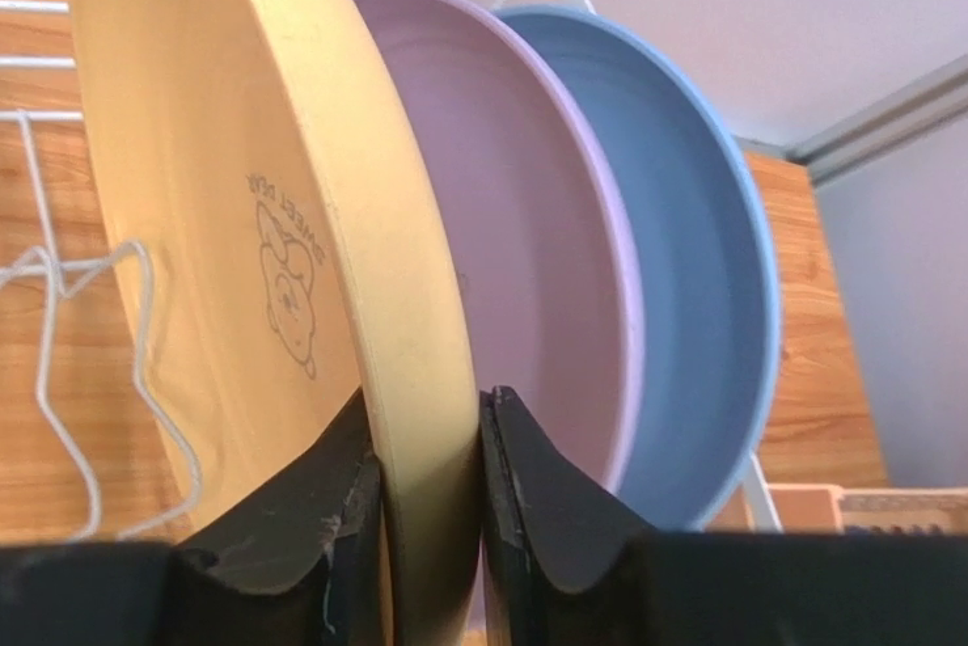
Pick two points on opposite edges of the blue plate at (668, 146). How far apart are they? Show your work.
True size ~ 14.5 cm
Edge pixels: (609, 21), (727, 499)
Size in the image = sqrt((727 - 609)**2 + (499 - 21)**2) = 492 px
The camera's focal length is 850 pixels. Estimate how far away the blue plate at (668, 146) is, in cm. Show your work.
Depth = focal length * true size / size in the image = 850 * 14.5 / 492 = 25.1 cm
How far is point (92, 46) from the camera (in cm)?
22.2
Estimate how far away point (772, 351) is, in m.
0.23
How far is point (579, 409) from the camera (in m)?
0.21
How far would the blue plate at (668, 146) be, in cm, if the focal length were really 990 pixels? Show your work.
Depth = focal length * true size / size in the image = 990 * 14.5 / 492 = 29.2 cm
